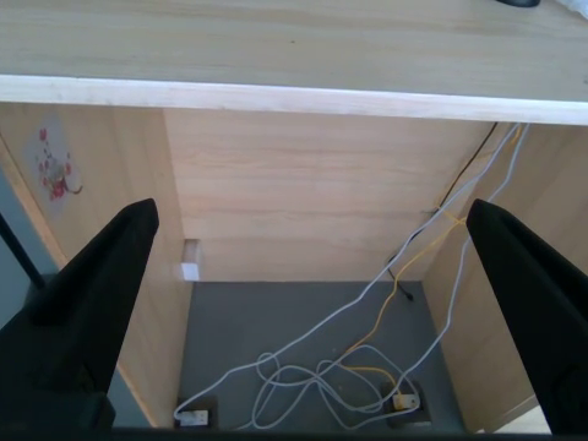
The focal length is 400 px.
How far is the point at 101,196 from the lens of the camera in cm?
50.2

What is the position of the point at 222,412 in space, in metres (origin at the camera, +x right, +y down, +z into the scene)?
(-0.182, 0.491, 1.053)

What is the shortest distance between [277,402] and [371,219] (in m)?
0.544

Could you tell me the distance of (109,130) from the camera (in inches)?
21.05

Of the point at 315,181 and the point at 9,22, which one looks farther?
the point at 315,181

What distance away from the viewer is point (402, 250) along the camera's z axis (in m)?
1.226

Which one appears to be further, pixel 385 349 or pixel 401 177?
pixel 385 349

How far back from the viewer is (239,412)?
1058mm

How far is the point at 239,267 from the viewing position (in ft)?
4.077

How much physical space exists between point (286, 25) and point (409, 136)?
66.0cm

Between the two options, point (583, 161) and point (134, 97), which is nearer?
point (134, 97)

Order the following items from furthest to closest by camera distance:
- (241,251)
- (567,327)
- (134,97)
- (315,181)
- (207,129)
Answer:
1. (241,251)
2. (315,181)
3. (207,129)
4. (134,97)
5. (567,327)

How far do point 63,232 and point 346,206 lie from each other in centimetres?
77.1

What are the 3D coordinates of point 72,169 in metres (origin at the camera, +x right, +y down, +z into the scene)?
(-0.228, -0.053, 0.426)

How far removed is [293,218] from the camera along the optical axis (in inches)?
43.39

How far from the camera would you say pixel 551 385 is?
9.3cm

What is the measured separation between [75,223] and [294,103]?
0.980 ft

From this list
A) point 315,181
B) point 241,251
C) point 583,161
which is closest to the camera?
point 583,161

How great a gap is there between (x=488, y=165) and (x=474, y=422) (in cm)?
64.6

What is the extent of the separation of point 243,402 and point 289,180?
1.927ft

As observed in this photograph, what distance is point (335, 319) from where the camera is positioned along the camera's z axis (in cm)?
124.4

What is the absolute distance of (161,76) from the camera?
244 mm

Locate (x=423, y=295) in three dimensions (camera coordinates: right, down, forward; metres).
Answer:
(0.411, 0.240, 1.321)
